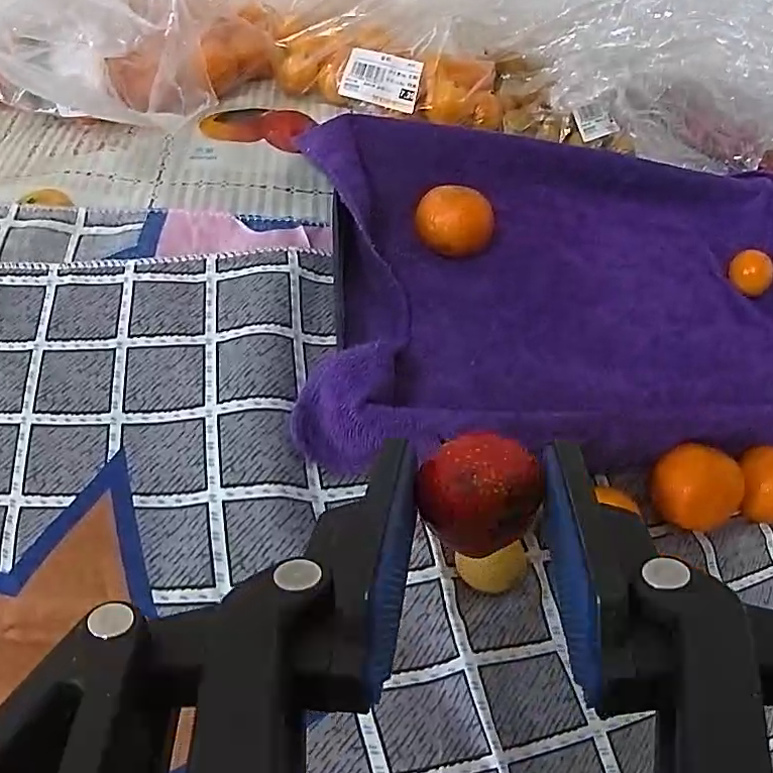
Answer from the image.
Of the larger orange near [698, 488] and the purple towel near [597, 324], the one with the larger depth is the purple towel.
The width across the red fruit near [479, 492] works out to 2.3 cm.
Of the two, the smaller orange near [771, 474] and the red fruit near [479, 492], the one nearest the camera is the red fruit.
